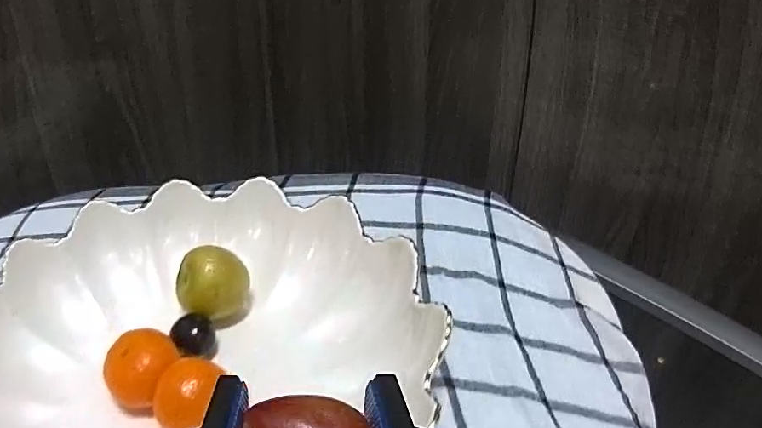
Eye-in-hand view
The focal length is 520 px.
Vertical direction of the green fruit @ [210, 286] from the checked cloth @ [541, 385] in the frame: up
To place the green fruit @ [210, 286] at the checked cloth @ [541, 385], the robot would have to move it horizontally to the right in the image.
